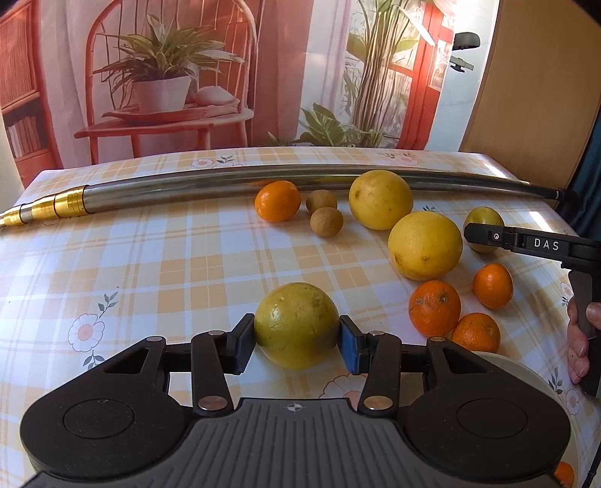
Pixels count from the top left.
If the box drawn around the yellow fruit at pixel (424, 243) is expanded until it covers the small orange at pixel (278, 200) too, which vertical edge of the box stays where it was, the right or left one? right
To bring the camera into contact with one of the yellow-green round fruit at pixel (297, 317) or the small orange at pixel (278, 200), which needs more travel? the small orange
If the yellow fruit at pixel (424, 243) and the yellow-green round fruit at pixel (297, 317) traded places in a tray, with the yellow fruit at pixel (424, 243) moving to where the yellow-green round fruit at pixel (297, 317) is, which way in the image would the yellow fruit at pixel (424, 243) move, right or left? left
